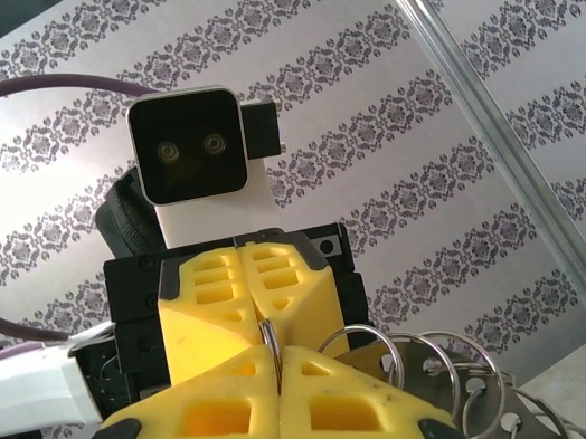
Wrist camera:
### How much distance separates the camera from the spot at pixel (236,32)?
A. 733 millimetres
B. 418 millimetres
A

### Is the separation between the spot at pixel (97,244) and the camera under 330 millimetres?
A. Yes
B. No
B

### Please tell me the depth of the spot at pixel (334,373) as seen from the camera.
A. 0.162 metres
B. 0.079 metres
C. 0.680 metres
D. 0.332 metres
B

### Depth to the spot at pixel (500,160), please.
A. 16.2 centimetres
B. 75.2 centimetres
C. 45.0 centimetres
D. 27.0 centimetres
B

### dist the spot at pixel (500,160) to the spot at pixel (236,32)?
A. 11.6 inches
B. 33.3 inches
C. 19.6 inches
C

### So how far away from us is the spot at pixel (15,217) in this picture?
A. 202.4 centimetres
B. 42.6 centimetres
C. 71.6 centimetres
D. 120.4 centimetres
C

